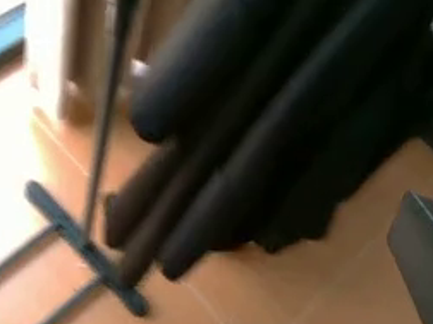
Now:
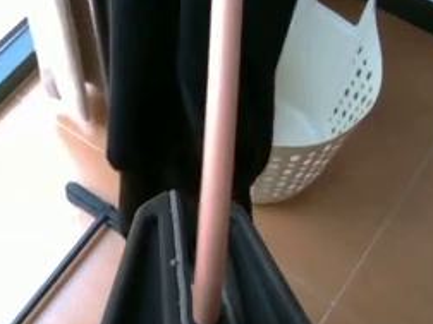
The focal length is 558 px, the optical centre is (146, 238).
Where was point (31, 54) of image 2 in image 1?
[20, 39]
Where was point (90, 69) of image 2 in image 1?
[80, 69]
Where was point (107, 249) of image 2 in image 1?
[53, 256]
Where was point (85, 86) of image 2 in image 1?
[68, 85]
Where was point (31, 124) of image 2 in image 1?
[5, 107]
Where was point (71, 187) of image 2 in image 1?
[31, 186]
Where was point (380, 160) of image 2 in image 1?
[332, 233]
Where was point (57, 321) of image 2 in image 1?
out of view
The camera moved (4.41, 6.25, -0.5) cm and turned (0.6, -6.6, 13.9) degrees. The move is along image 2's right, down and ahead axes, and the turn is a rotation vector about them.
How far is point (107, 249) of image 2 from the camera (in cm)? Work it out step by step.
Same point in image 1: (53, 256)
Lens distortion: small
With the camera's turn undone = (53, 256) rotated by (-0.6, 6.6, -13.9) degrees = (125, 275)
Parallax in y = 275 - 249 = 26 px
Pixels from centre = 275 - 238 = 37 px
Depth = (focal length * move down - pixels from centre * move ahead) / parallax = (558 * 6.25 - 37 * (-0.5)) / 26 = (3487.5 - (-18.5)) / 26 = 3506 / 26 = 134.8 cm
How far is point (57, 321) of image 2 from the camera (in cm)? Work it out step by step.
Same point in image 1: out of view, so can't triangulate
Estimated depth: about 127.3 cm
